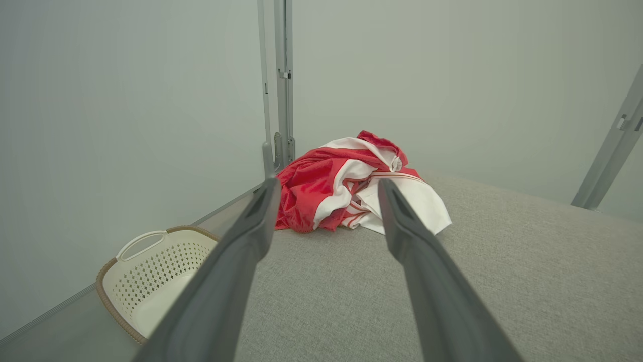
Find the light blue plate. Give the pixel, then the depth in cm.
I don't see a light blue plate.
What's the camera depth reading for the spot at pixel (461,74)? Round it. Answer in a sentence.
It's about 67 cm away.
